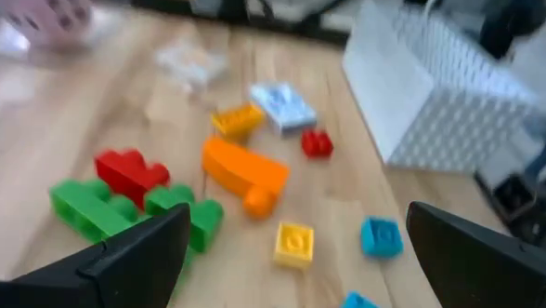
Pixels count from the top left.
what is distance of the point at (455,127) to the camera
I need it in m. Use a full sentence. The distance from the camera to the point at (455,127) is 0.357 m.
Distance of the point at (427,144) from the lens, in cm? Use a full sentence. Seen from the camera, the point at (427,144) lies at a depth of 37.5 cm.
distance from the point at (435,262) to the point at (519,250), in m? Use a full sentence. The real-world distance between the point at (435,262) and the point at (519,250) is approximately 0.026 m.
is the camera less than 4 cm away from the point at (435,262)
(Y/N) N
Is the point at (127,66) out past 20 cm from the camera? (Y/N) Y
